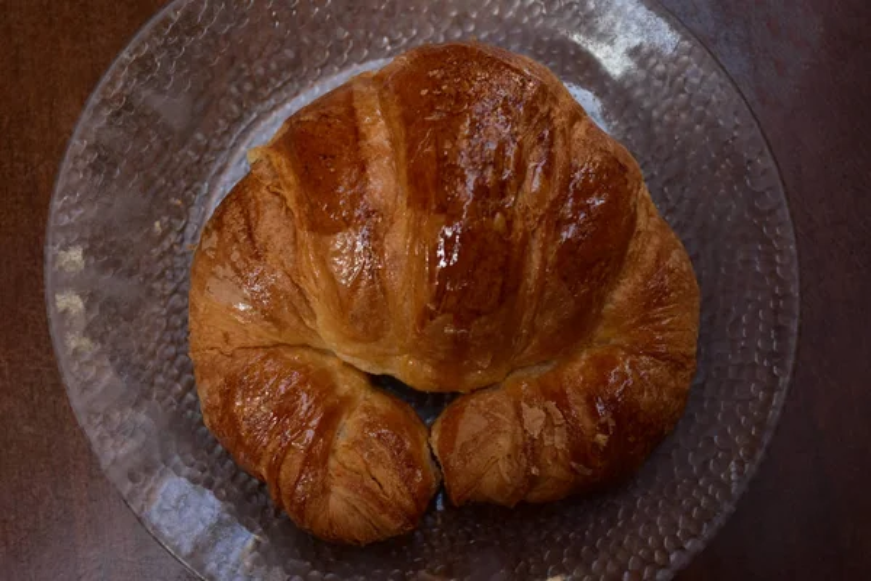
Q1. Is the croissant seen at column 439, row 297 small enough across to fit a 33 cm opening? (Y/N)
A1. Y.

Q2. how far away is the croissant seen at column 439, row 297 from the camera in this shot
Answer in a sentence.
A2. From the viewpoint of this photo, the croissant seen at column 439, row 297 is 29.4 cm away.

